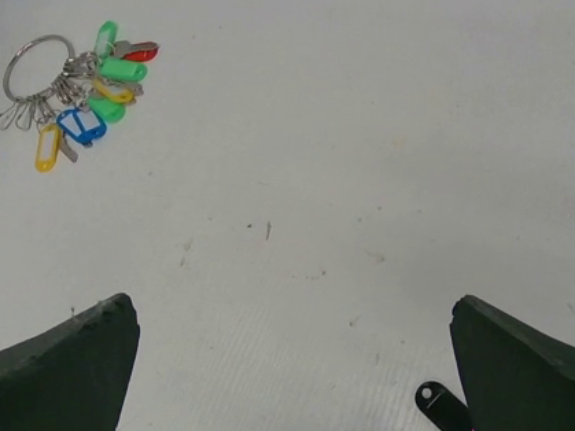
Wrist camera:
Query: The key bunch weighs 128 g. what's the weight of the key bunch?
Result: The key bunch weighs 128 g.
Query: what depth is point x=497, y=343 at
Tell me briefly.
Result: 4.5 in, roughly.
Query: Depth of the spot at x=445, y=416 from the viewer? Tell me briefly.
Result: 12.7 in from the camera.
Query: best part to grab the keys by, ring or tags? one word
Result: Ring
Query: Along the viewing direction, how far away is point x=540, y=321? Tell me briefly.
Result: It's about 13.0 in away.
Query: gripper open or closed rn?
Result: The gripper is open.
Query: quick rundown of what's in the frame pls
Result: A bunch of keys with green, yellow, blue and red tags on a metal ring lies at the top left of a scuffed whitish surface. Two dark gripper fingers come in from the lower left and lower right. Part of a black object with a hole in its rounded end shows at the bottom right, next to the right finger.
